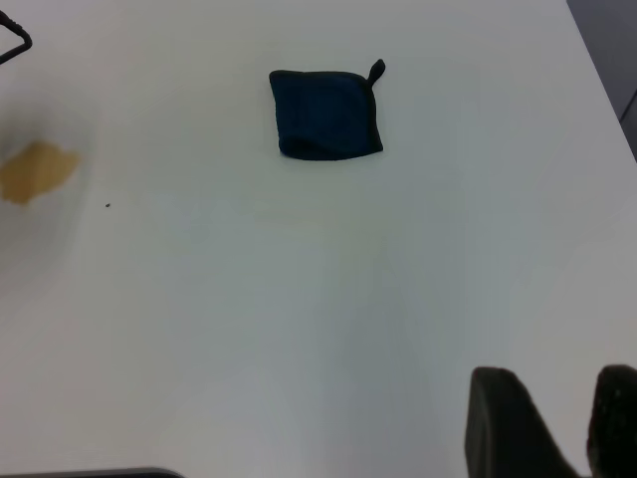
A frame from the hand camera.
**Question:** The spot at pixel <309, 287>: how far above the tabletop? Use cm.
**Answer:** It's 0.0 centimeters up.

